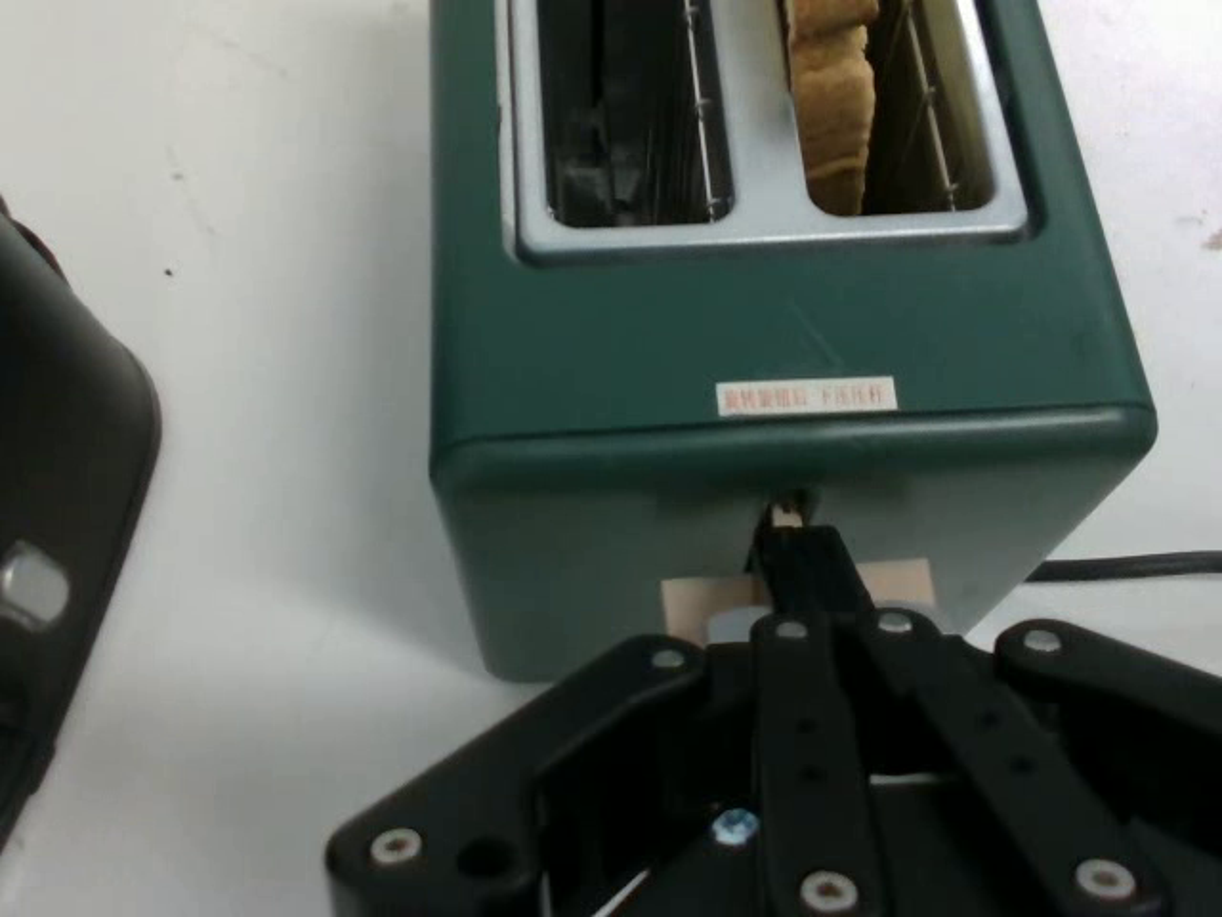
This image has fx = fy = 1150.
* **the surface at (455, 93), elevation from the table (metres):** 0.16
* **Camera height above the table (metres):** 0.33
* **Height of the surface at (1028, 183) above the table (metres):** 0.16
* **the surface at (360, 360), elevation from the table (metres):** 0.00
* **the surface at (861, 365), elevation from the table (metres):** 0.16
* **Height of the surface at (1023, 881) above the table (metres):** 0.23
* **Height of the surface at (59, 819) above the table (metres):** 0.00
